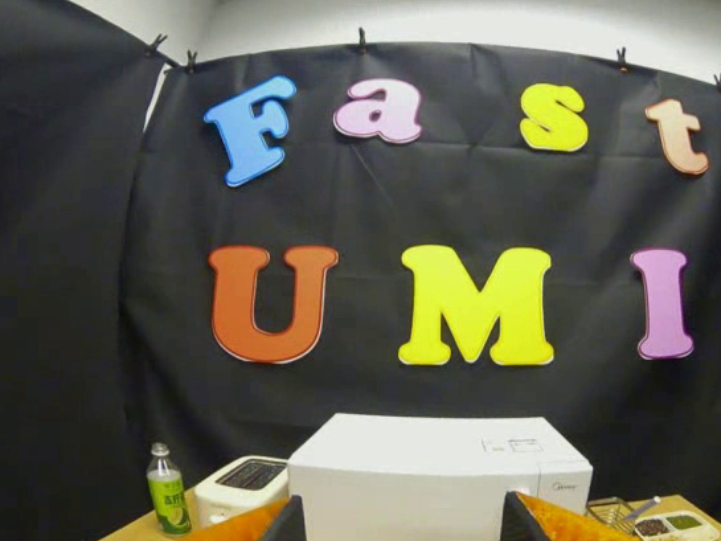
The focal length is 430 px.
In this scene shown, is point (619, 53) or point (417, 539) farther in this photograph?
point (619, 53)

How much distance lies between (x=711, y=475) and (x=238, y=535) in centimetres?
108.2

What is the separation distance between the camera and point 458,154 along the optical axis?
946 mm

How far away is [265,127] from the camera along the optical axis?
40.16 inches

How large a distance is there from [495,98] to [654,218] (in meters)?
0.52

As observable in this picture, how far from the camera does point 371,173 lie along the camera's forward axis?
964 millimetres

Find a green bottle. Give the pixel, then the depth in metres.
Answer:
(168, 491), 0.523 metres

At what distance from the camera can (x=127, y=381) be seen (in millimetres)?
847

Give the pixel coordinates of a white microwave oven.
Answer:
[433,499]

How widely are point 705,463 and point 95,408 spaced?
4.606ft

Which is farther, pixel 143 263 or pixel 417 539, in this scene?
pixel 143 263

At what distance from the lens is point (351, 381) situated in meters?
0.85

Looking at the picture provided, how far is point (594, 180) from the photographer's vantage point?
0.88 metres

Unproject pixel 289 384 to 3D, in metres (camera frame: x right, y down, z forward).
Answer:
(-0.156, 0.269, 0.857)

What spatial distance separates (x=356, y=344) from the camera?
0.87 m

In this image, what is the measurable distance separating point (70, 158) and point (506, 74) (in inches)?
43.13

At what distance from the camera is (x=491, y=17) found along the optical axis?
43.74 inches

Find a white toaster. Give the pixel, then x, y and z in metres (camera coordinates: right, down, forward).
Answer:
(241, 486), at (-0.183, 0.344, 0.520)

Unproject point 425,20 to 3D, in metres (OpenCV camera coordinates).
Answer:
(0.178, -0.944, 1.157)
